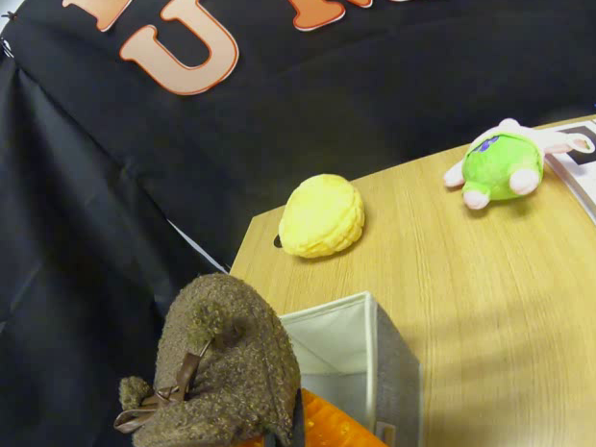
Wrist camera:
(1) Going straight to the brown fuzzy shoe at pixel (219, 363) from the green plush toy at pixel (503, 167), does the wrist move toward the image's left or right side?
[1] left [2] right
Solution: [1]
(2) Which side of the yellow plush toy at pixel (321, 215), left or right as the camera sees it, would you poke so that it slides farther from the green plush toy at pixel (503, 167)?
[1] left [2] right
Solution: [2]
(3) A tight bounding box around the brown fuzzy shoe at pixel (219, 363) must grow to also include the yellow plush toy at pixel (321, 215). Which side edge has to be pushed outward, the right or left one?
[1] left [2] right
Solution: [2]
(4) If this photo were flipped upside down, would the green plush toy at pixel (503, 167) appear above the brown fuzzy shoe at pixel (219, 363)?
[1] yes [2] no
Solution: [2]
